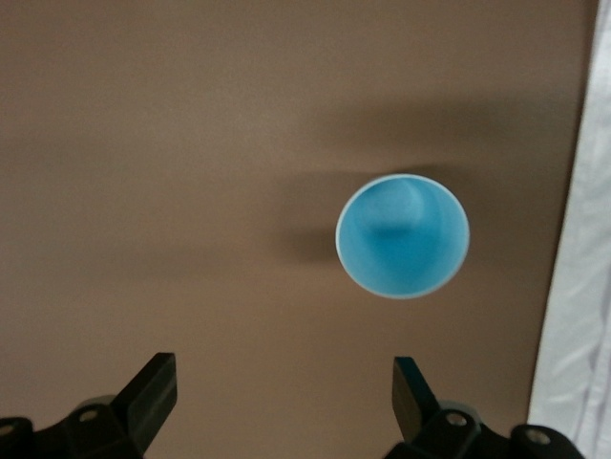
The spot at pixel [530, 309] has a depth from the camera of 309 mm.
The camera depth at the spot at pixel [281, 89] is 285 mm.
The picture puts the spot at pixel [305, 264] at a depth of 322 mm.
